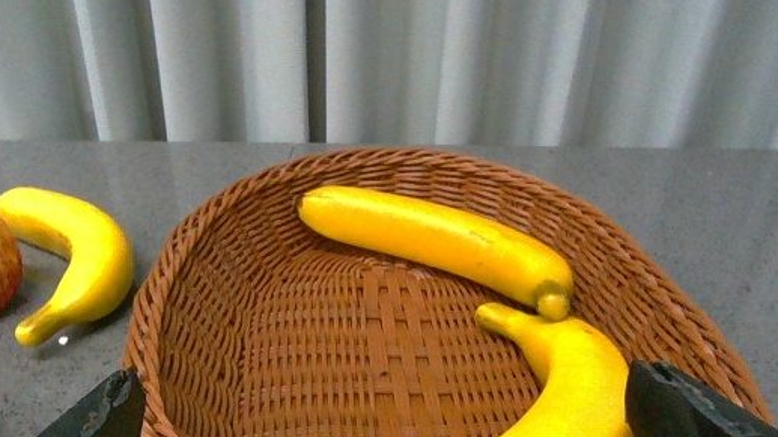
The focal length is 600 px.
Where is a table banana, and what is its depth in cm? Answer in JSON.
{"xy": [465, 244], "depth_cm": 36.3}
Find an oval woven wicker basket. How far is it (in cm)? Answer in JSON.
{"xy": [322, 377], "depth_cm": 31.2}
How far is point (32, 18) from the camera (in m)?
0.61
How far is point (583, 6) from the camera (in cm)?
56.5
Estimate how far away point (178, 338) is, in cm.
28.2
